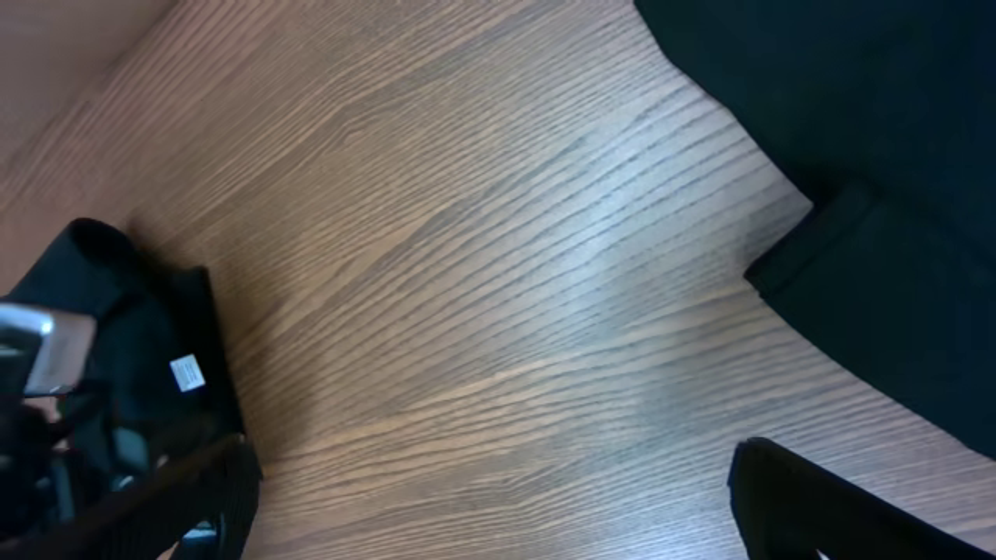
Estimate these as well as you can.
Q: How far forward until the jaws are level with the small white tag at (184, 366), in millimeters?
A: 261 millimeters.
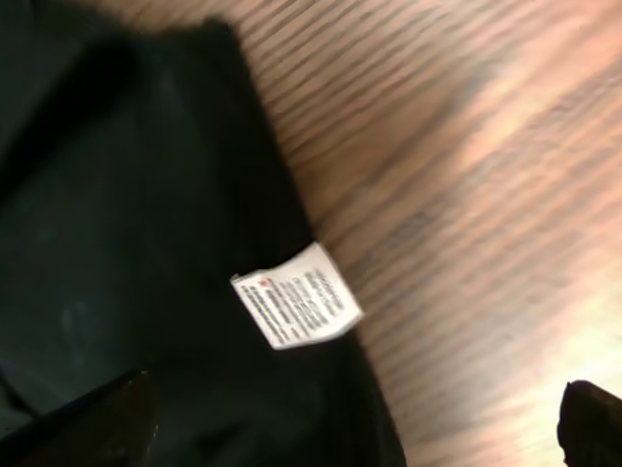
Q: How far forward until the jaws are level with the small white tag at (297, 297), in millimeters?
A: 30 millimeters.
